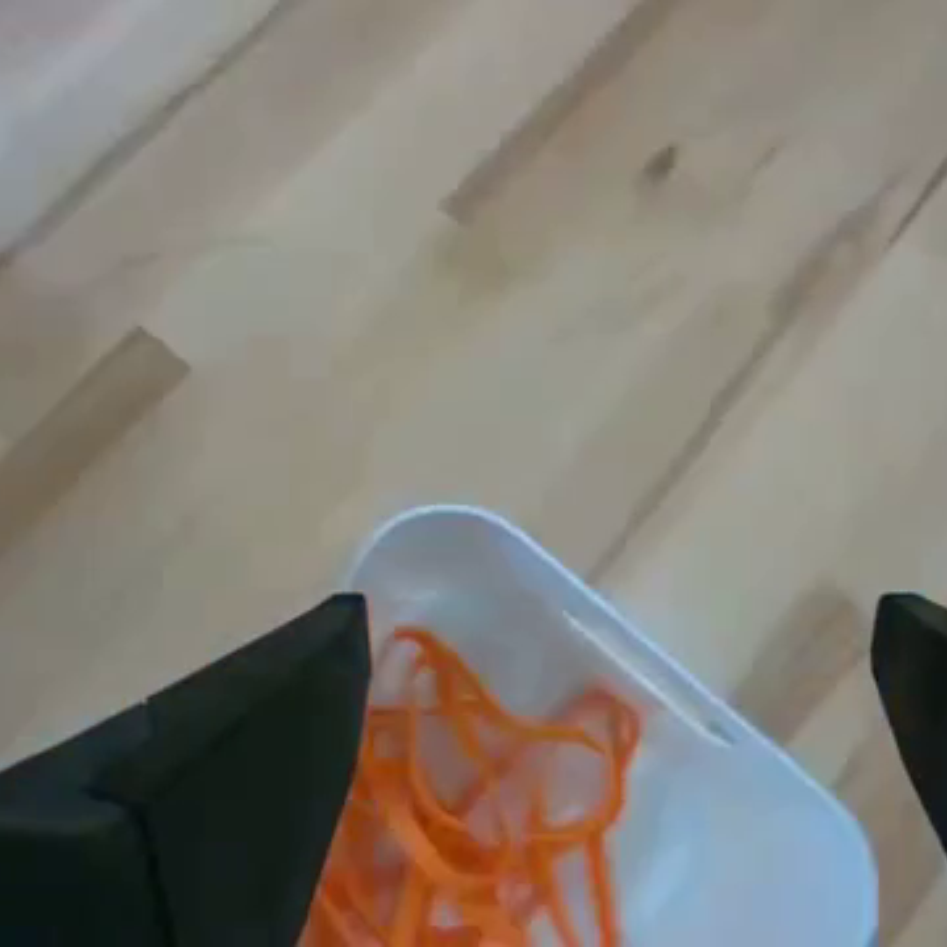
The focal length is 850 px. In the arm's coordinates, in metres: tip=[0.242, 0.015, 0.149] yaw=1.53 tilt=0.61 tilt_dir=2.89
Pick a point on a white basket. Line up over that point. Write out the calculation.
White basket: at (743, 856)
Spot straight below the gripper: (510, 668)
Gap right in the image ≈ 0.073 m
Gap up in the image ≈ -0.056 m
Image right, in the arm's axes = (cos(yaw), sin(yaw)) = (cos(1.53), sin(1.53)) = (0.041, 0.999)
Image up, in the arm's axes = (-sin(yaw), cos(yaw)) = (-0.999, 0.041)
Move = gap right · image right + gap up · image up = 0.073 · (0.041, 0.999) + (-0.056) · (-0.999, 0.041) = (0.059, 0.071) m
Target = tip + move = (0.242, 0.015) + (0.059, 0.071) = (0.301, 0.086) m
Length of the move = √(0.059² + 0.071²) = 0.092 m
Lined up already (within 0.02 m)? 0.092 ≥ 0.02, so no
